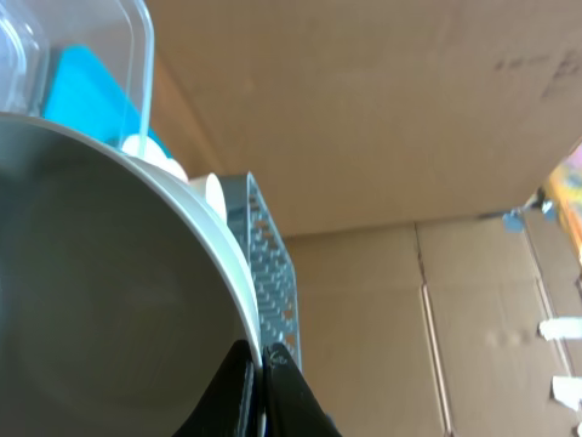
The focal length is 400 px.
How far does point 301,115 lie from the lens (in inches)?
29.70

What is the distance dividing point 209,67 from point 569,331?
1.10 metres

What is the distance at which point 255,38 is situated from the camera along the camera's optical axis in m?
0.59

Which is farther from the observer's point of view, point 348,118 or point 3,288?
point 348,118

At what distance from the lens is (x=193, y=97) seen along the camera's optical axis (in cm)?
69.0

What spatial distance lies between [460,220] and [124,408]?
1.25 meters

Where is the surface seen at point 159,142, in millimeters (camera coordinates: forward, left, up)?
(527, 181, 104)

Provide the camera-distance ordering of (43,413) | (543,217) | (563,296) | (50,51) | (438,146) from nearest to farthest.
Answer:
1. (43,413)
2. (50,51)
3. (438,146)
4. (563,296)
5. (543,217)

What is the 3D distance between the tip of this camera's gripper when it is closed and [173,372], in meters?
0.06

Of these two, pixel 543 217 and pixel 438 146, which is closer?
pixel 438 146

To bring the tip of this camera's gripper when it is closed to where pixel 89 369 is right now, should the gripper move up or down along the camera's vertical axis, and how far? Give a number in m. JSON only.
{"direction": "down", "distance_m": 0.022}

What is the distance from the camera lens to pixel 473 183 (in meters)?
1.02

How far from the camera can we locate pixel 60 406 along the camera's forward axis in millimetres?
133

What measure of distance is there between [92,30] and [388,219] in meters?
0.99

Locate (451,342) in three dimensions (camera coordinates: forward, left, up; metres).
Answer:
(1.117, -0.439, -0.342)

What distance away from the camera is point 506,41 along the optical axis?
63.5 centimetres

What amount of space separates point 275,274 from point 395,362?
469 millimetres

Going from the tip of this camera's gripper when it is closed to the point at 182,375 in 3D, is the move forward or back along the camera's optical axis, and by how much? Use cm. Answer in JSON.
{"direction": "forward", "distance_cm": 4.0}

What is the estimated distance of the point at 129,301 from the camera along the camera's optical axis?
0.14 m

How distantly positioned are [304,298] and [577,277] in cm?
74.5

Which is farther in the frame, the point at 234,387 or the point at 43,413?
the point at 43,413

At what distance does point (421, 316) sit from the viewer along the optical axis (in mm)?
1157

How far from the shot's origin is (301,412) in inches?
2.40

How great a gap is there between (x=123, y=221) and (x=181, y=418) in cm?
7.0

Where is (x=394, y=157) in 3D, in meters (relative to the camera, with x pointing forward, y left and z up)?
(0.897, -0.228, 0.136)

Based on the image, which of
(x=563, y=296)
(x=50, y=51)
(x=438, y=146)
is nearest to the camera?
(x=50, y=51)

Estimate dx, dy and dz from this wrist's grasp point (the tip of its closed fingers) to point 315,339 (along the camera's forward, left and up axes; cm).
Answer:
(108.8, -8.0, -32.6)
